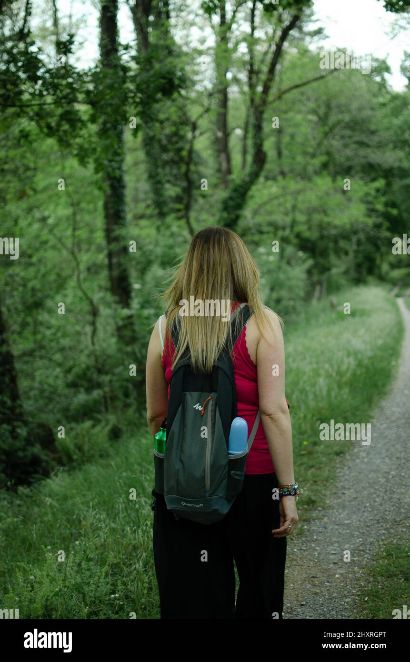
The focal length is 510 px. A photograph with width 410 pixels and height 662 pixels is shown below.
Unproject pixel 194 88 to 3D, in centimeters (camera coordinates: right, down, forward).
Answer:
(-27, -594, 1258)

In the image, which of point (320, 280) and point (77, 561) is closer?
point (77, 561)

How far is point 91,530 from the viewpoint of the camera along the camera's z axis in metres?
4.18

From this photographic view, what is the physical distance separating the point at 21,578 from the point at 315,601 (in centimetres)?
199

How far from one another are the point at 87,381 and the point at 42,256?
11.0 ft

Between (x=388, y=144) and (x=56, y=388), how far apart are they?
2023cm

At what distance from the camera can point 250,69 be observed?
1309 cm

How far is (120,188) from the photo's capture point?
10.9 m

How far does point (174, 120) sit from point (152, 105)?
586cm

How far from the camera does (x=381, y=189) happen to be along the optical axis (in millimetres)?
26453

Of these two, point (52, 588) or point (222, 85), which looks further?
point (222, 85)

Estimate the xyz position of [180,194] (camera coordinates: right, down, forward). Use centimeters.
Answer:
(-73, -410, 1538)

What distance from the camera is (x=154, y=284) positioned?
1006 centimetres

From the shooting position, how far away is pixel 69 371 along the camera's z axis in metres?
10.6

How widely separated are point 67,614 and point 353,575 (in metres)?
2.02

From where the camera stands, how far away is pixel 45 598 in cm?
320

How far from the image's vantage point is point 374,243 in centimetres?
3350

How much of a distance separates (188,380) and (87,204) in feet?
49.0

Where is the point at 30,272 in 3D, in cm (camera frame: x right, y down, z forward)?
(-371, -124, 1095)

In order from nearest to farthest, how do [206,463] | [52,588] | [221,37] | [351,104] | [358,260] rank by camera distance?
[206,463]
[52,588]
[221,37]
[351,104]
[358,260]

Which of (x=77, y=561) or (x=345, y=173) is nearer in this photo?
(x=77, y=561)

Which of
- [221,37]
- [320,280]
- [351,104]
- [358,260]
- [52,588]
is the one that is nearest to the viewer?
[52,588]

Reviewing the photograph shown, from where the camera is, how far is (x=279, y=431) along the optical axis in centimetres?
225
